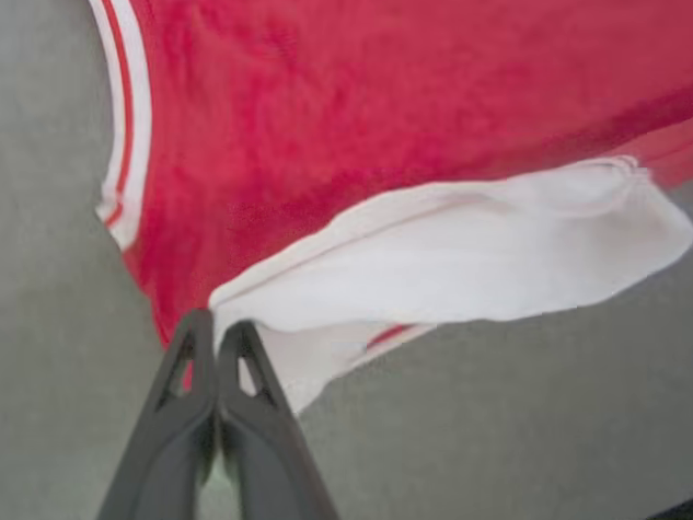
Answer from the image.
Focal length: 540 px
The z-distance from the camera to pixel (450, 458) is 9 in.
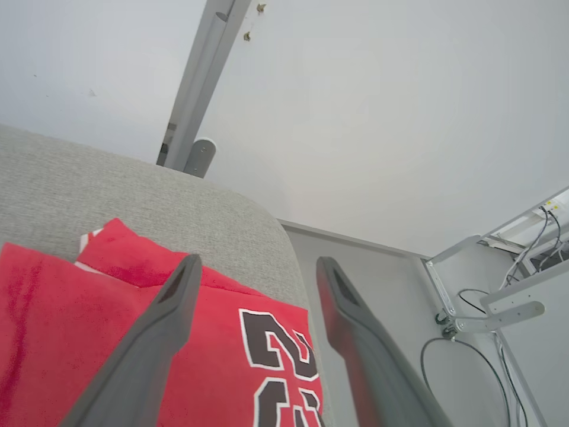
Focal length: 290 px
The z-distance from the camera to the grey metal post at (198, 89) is 17 in.
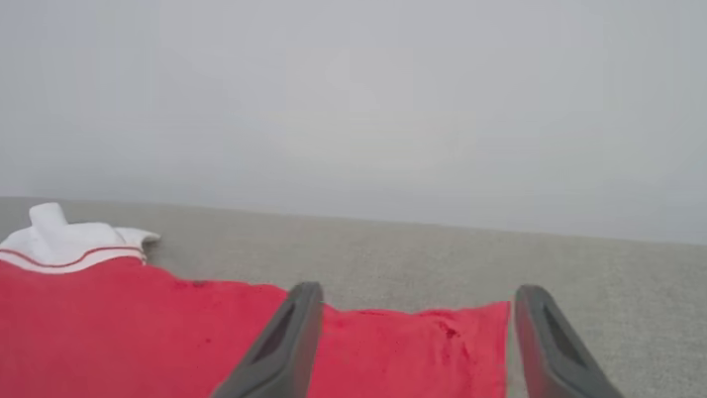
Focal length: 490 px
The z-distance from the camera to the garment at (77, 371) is 12 in.
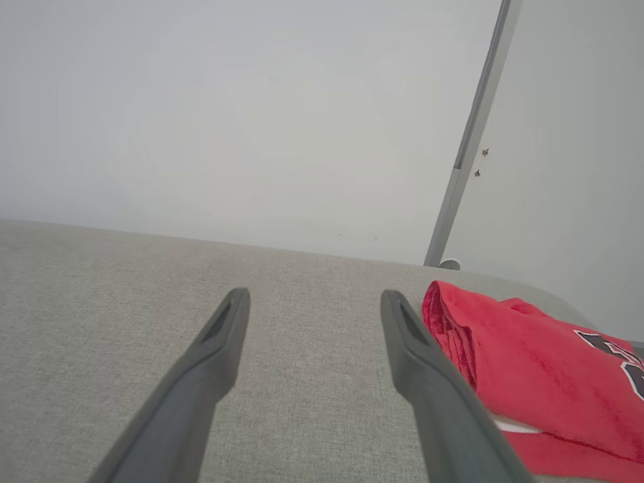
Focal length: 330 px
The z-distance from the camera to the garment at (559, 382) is 9 in.
